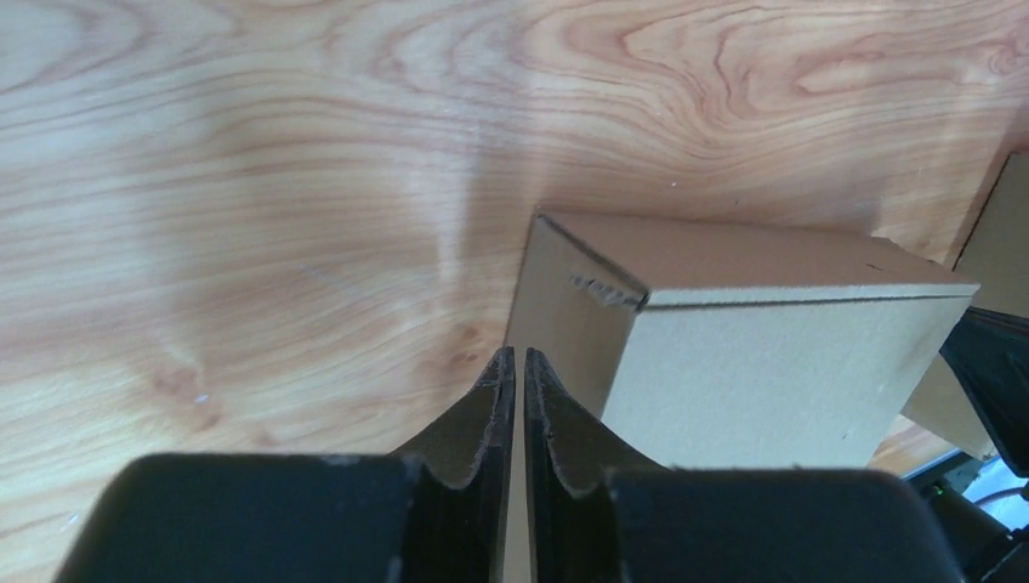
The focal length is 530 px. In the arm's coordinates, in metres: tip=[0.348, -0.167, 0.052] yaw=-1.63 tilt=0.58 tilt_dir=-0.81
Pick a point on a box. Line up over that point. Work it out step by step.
Box: at (991, 261)
Going straight down, the gripper lands at: (469, 295)
Error right in the picture ≈ 0.321 m
Error up in the picture ≈ -0.033 m (as if seen from straight overhead; perspective puts the point's pixel above the landing spot)
Picture right, in the arm's axes = (cos(yaw), sin(yaw)) = (cos(-1.63), sin(-1.63)) = (-0.059, -0.998)
Picture up, in the arm's axes = (-sin(yaw), cos(yaw)) = (0.998, -0.059)
Move = error right × picture right + error up × picture up = 0.321 × (-0.059, -0.998) + (-0.033) × (0.998, -0.059) = (-0.052, -0.318) m
Goal = tip + move = (0.348, -0.167) + (-0.052, -0.318) = (0.296, -0.485) m
Distance to move = √((-0.052)² + (-0.318)²) = 0.322 m
Lined up before moving (within 0.02 m)? 0.322 ≥ 0.02, so no
